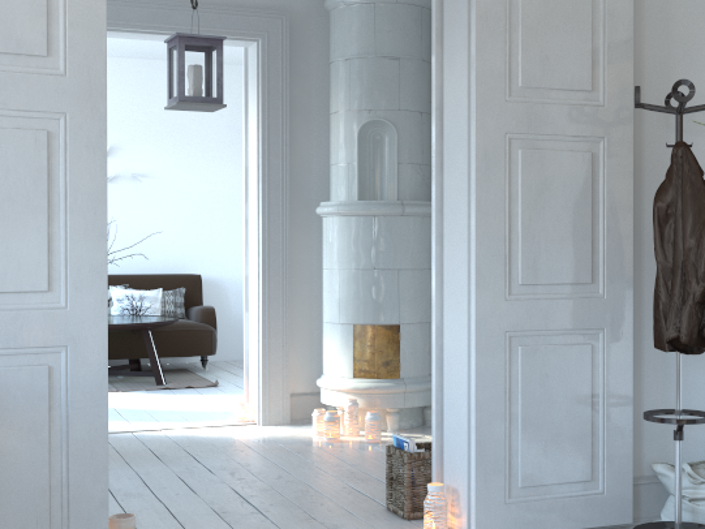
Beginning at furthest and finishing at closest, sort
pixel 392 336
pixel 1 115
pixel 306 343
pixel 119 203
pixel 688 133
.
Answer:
pixel 119 203
pixel 306 343
pixel 392 336
pixel 688 133
pixel 1 115

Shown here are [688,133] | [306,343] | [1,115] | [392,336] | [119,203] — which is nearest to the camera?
[1,115]

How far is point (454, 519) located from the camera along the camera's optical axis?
170 inches

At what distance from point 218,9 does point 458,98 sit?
3.02 metres

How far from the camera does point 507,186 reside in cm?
414

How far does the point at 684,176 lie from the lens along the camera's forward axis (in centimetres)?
399

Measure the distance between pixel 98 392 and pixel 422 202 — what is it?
3.36 metres

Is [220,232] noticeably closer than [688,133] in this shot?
No

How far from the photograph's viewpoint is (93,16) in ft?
12.0

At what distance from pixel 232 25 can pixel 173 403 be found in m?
2.70

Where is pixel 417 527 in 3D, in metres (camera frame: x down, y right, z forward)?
(1.01, 0.25, 4.43)

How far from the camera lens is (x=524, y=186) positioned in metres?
4.17

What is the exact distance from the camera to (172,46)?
5283mm

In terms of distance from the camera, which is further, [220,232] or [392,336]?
[220,232]

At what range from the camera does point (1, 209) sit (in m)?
3.55

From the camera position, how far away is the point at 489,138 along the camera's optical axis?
13.5 feet

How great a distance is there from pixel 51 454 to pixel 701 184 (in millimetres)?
2336

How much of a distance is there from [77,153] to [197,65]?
5.50 ft

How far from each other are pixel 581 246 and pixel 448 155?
0.61m

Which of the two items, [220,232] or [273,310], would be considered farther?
[220,232]

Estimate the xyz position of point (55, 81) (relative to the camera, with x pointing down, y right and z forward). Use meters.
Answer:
(-0.56, -0.91, 3.62)

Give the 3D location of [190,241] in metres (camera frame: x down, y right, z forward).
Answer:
(-0.21, -1.50, 10.94)

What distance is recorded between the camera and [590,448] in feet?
14.0
